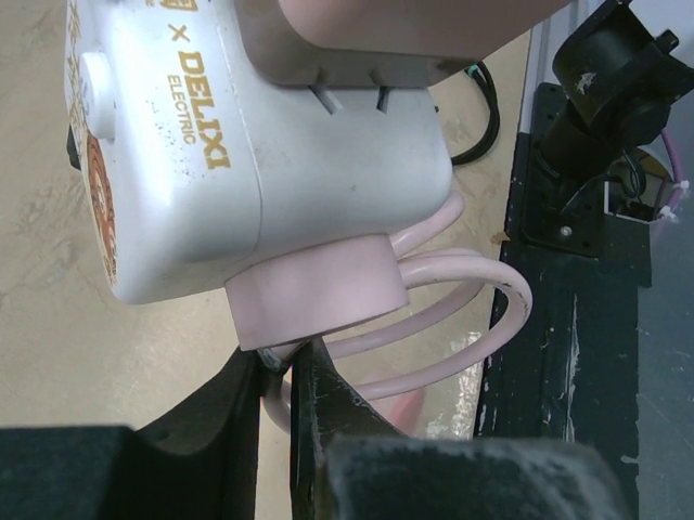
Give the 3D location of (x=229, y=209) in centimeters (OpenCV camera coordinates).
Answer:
(-1.8, -0.8, 6.9)

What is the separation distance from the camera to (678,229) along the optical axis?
0.438 metres

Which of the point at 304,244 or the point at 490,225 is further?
the point at 490,225

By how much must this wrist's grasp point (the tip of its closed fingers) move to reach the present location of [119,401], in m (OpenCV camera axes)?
(-0.148, 0.079, 0.181)

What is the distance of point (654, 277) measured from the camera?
1.355 ft

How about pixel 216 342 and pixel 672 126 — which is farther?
pixel 672 126

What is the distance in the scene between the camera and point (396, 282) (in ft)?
0.310

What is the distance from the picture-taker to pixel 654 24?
0.320 meters

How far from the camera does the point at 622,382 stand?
36.7 centimetres

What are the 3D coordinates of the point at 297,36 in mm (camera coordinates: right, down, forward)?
(-7, -31, 64)

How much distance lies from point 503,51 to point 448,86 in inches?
3.67

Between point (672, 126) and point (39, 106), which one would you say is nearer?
point (39, 106)

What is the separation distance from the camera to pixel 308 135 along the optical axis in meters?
0.076

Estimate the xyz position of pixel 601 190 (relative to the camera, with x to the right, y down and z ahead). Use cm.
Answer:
(23.2, -6.4, 44.5)

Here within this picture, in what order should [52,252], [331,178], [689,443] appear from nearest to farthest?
[331,178], [689,443], [52,252]

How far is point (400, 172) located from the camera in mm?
86

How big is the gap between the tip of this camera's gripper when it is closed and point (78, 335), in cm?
27.8

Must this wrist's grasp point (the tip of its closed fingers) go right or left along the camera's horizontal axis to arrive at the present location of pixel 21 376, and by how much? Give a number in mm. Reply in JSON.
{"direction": "left", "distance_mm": 225}

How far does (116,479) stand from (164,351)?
1.136 feet

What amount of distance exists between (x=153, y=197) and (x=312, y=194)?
0.025 metres

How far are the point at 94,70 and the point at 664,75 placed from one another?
36.9cm

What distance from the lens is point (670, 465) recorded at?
34.3 centimetres

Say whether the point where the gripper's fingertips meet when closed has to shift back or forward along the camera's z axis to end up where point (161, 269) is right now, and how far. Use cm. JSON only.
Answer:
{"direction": "back", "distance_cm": 7.3}

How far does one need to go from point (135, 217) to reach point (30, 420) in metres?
0.336

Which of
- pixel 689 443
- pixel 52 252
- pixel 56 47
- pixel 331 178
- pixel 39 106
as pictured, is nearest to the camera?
pixel 331 178

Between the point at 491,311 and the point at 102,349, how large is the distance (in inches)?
12.29

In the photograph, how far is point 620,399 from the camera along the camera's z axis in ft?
1.184
